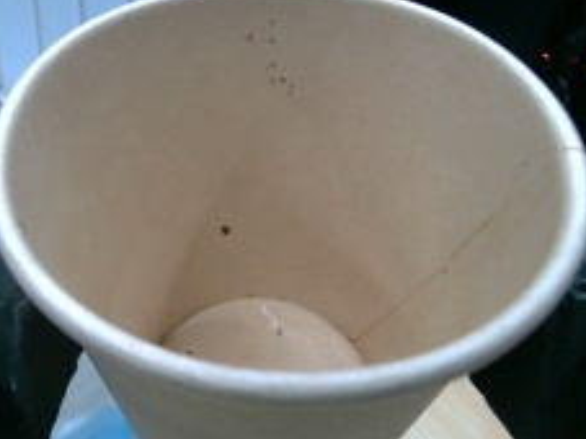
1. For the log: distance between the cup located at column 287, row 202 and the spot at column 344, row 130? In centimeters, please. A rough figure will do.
About 3 centimetres, straight-line.
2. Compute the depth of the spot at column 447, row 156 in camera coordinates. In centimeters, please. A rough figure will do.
9 centimetres or so.
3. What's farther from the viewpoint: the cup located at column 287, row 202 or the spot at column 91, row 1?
The spot at column 91, row 1 is deeper.
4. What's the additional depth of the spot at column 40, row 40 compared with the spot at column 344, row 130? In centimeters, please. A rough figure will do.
Depth difference is 20 centimetres.
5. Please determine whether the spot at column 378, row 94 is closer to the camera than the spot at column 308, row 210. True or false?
true
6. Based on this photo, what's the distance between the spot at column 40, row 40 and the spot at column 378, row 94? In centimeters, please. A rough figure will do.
Roughly 28 centimetres.
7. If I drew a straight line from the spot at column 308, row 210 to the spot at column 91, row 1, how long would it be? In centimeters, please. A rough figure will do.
Roughly 22 centimetres.
